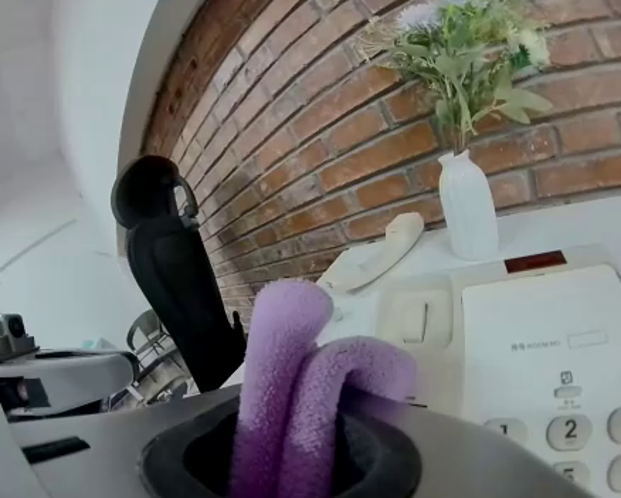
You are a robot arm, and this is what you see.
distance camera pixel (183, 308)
13.7in
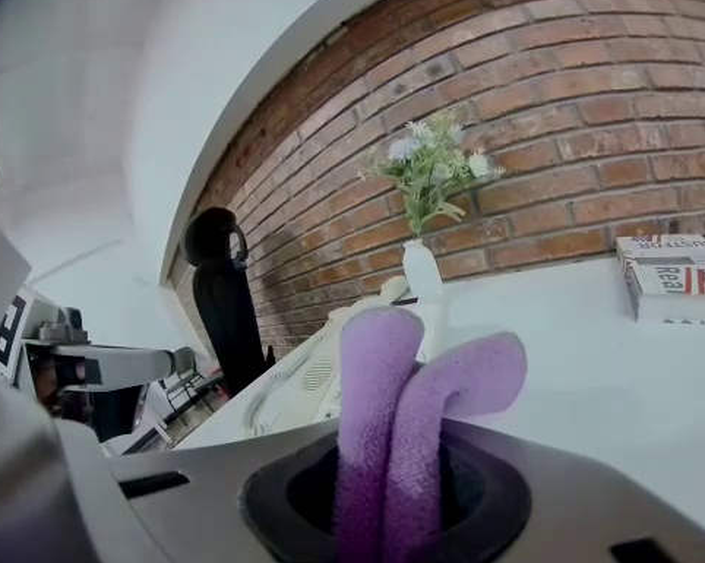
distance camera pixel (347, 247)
24.5in
